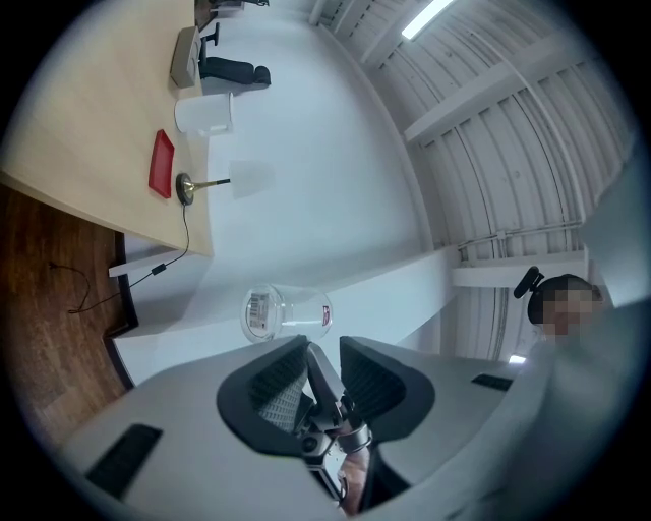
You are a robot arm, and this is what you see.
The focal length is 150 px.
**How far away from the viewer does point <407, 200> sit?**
approximately 156.1 centimeters

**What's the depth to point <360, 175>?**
approximately 134.1 centimeters

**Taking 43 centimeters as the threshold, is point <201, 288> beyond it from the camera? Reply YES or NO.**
YES

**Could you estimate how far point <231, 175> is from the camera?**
approximately 52.4 centimeters

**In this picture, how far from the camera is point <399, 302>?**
approximately 105.0 centimeters

